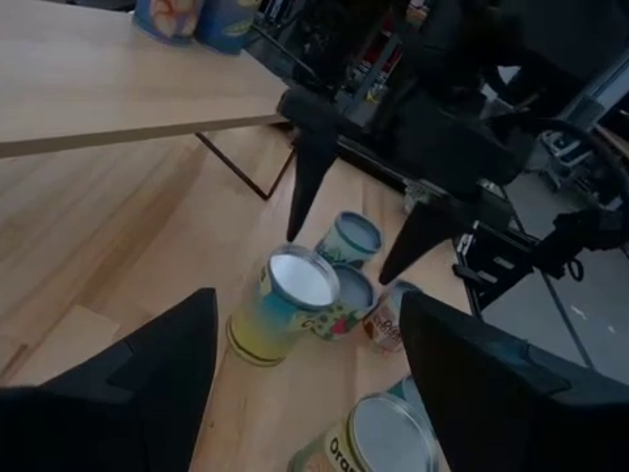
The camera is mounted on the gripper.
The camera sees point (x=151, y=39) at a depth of 16.8 in.
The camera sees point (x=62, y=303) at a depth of 13.2 in.
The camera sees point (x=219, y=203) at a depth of 21.1 in.
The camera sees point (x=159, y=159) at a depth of 21.2 in.
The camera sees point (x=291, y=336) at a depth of 14.6 in.
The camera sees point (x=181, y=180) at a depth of 20.9 in.
